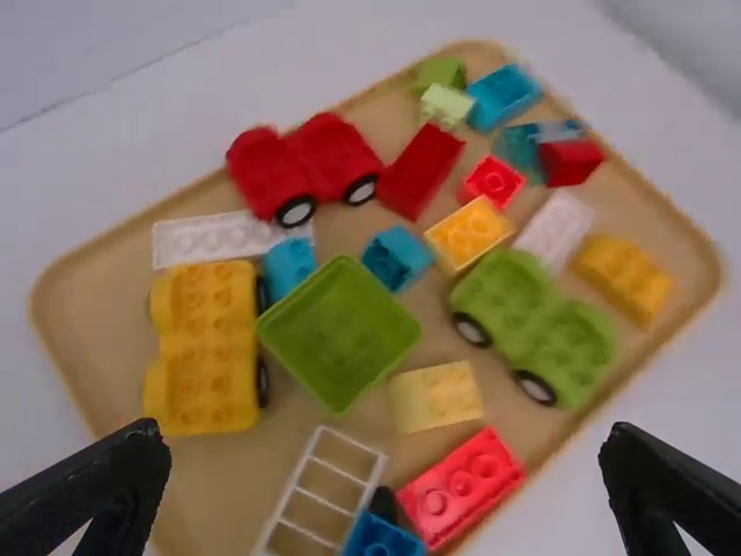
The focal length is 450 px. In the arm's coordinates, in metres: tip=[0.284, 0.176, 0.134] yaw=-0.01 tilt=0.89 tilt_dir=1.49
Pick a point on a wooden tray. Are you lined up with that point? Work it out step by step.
Wooden tray: pixel (225, 487)
Spot straight below the gripper: (355, 474)
Offset right in the picture: about -0.070 m
Offset up in the picture: about -0.007 m
Picture right, in the arm's axes = (cos(yaw), sin(yaw)) = (cos(-0.01), sin(-0.01)) = (1.000, -0.010)
Picture up, in the arm's axes = (-sin(yaw), cos(yaw)) = (0.010, 1.000)
Move = offset right * picture right + offset up * picture up = -0.070 * (1.000, -0.010) + (-0.007) * (0.010, 1.000) = (-0.070, -0.006) m
New position = tip + move = (0.284, 0.176) + (-0.070, -0.006) = (0.214, 0.170) m
Length of the move = sqrt((-0.070)^2 + (-0.006)^2) = 0.070 m
Lined up (within 0.02 m)? 0.070 >= 0.02, so no
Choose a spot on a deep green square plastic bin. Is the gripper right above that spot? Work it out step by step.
Deep green square plastic bin: pixel (338, 333)
Spot straight below the gripper: (355, 474)
Offset right in the picture: about -0.012 m
Offset up in the picture: about 0.071 m
Picture right, in the arm's axes = (cos(yaw), sin(yaw)) = (cos(-0.01), sin(-0.01)) = (1.000, -0.010)
Picture up, in the arm's axes = (-sin(yaw), cos(yaw)) = (0.010, 1.000)
Move = offset right * picture right + offset up * picture up = -0.012 * (1.000, -0.010) + 0.071 * (0.010, 1.000) = (-0.011, 0.071) m
New position = tip + move = (0.284, 0.176) + (-0.011, 0.071) = (0.273, 0.247) m
Length of the move = sqrt((-0.011)^2 + 0.071^2) = 0.072 m
Lined up (within 0.02 m)? 0.072 >= 0.02, so no
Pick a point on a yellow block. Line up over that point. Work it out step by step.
Yellow block: pixel (433, 396)
Spot straight below the gripper: (355, 474)
Offset right in the picture: about 0.042 m
Offset up in the picture: about 0.038 m
Picture right, in the arm's axes = (cos(yaw), sin(yaw)) = (cos(-0.01), sin(-0.01)) = (1.000, -0.010)
Picture up, in the arm's axes = (-sin(yaw), cos(yaw)) = (0.010, 1.000)
Move = offset right * picture right + offset up * picture up = 0.042 * (1.000, -0.010) + 0.038 * (0.010, 1.000) = (0.042, 0.038) m
New position = tip + move = (0.284, 0.176) + (0.042, 0.038) = (0.326, 0.214) m
Length of the move = sqrt(0.042^2 + 0.038^2) = 0.057 m
Lined up before the move (within 0.02 m)? 0.057 >= 0.02, so no
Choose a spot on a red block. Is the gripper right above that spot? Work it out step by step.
Red block: pixel (448, 498)
Spot straight below the gripper: (355, 474)
Offset right in the picture: about 0.049 m
Offset up in the picture: about -0.013 m
Picture right, in the arm's axes = (cos(yaw), sin(yaw)) = (cos(-0.01), sin(-0.01)) = (1.000, -0.010)
Picture up, in the arm's axes = (-sin(yaw), cos(yaw)) = (0.010, 1.000)
Move = offset right * picture right + offset up * picture up = 0.049 * (1.000, -0.010) + (-0.013) * (0.010, 1.000) = (0.049, -0.013) m
New position = tip + move = (0.284, 0.176) + (0.049, -0.013) = (0.333, 0.163) m
Length of the move = sqrt(0.049^2 + (-0.013)^2) = 0.051 m
Lined up (within 0.02 m)? 0.051 >= 0.02, so no
